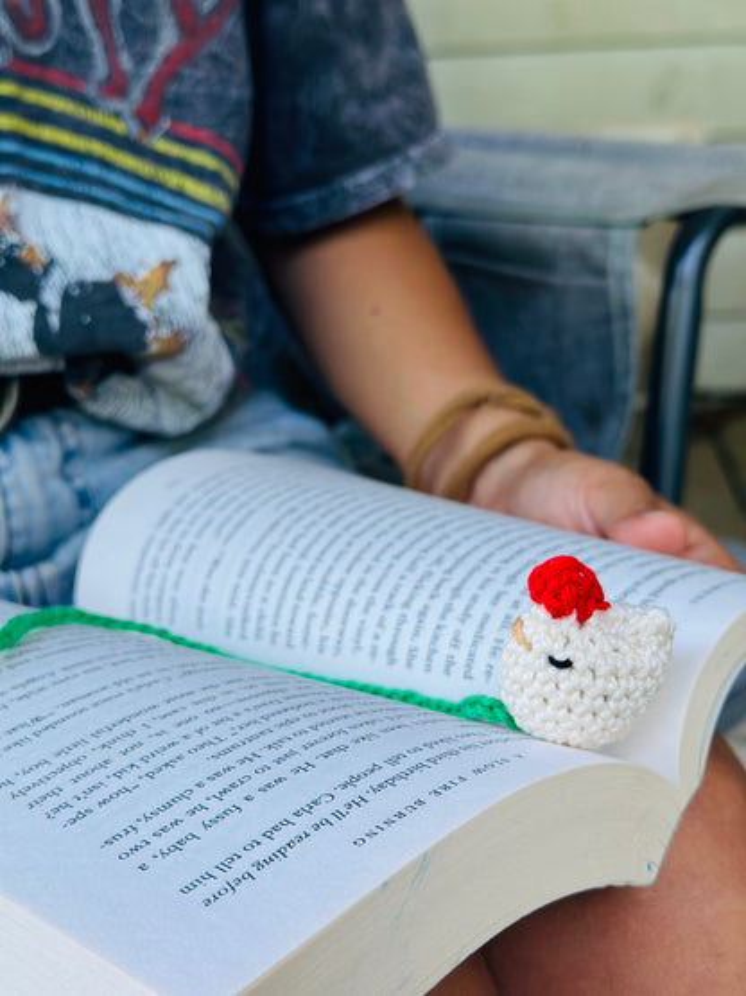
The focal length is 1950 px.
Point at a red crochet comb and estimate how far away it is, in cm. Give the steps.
Pixel: (567, 589)
Endpoints: (531, 571), (607, 607)
Size in pixels = √((607 − 531)² + (607 − 571)²) = 84 px
Actual size ≈ 1.7 cm
Depth = focal length × actual size / size in pixels = 1950 × 1.7 / 84 = 39.5 cm
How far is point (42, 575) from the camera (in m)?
0.52
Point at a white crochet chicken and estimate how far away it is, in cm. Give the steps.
Pixel: (581, 659)
Endpoints: (581, 564), (581, 745)
Size in pixels = 745 − 564 = 181 px
Actual size ≈ 3.8 cm
Depth = focal length × actual size / size in pixels = 1950 × 3.8 / 181 = 40.9 cm
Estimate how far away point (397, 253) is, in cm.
61.5
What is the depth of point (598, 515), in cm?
50.8
